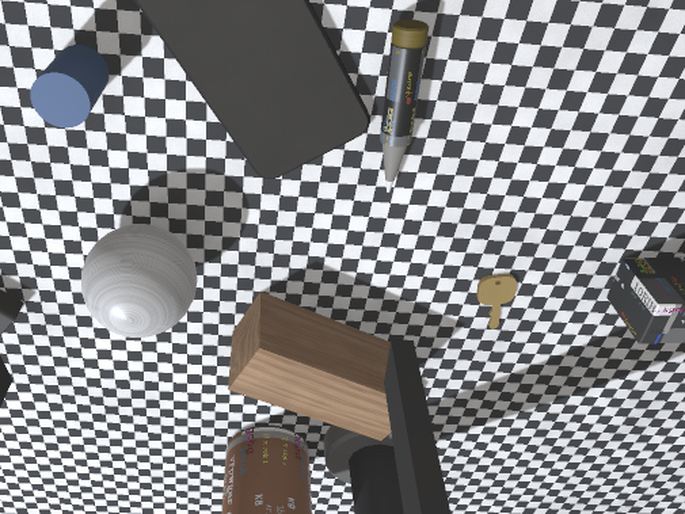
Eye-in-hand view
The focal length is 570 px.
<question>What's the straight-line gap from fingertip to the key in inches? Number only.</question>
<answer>12.7</answer>
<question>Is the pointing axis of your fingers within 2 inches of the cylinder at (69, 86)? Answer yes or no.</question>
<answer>no</answer>
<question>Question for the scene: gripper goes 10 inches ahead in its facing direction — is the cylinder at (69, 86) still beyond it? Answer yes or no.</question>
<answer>no</answer>
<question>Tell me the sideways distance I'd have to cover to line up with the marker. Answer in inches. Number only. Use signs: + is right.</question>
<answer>3.2</answer>
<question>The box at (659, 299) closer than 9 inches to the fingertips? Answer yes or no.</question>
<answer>no</answer>
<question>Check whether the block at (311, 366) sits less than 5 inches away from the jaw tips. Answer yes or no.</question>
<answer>no</answer>
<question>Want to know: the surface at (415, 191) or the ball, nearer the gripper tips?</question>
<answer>ball</answer>
